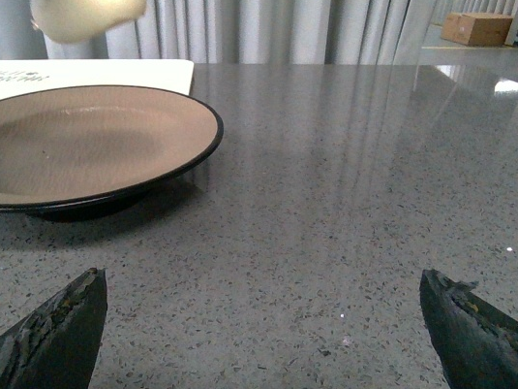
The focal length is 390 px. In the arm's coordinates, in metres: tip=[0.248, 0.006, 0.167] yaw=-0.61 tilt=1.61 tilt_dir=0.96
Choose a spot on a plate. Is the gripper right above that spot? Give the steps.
Plate: at (59, 141)
Going straight down, the gripper lands: below the image
Error right in the image ≈ -0.158 m
Error up in the image ≈ 0.250 m
Image right, in the arm's axes = (cos(yaw), sin(yaw)) = (cos(-0.61), sin(-0.61)) = (0.820, -0.573)
Image up, in the arm's axes = (-sin(yaw), cos(yaw)) = (0.573, 0.820)
Move = error right × image right + error up × image up = -0.158 × (0.820, -0.573) + 0.250 × (0.573, 0.820) = (0.014, 0.296) m
New position = tip + move = (0.248, 0.006) + (0.014, 0.296) = (0.262, 0.302) m
Length of the move = √(0.014² + 0.296²) = 0.296 m
Lined up (within 0.02 m)? 0.296 ≥ 0.02, so no
